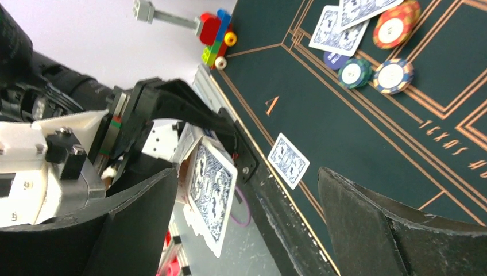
side offset from the jaws to the card located at column 332, row 40: right: 0.129 m
jaw tips to the card located at column 332, row 40 forward along the tool axis: 0.284 m
